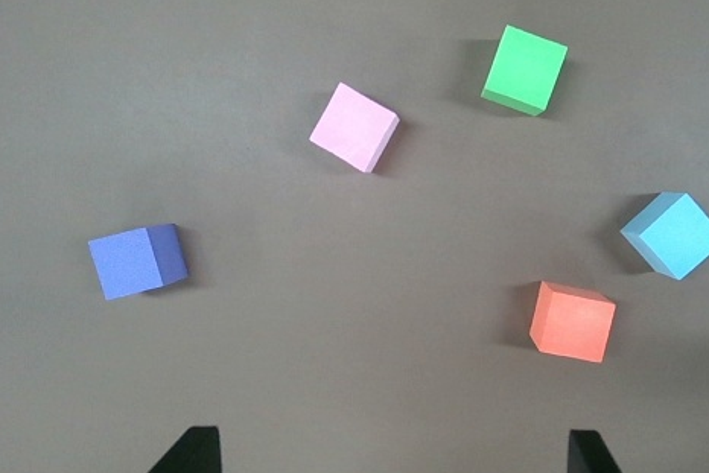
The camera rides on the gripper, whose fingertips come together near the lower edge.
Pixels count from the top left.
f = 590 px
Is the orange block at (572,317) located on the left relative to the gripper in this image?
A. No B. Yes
A
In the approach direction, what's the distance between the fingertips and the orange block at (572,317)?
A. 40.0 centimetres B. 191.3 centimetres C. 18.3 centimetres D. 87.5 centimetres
A
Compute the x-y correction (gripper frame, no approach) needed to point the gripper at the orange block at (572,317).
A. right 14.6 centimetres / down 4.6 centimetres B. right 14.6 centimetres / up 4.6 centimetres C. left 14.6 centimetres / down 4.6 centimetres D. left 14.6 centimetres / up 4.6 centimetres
A
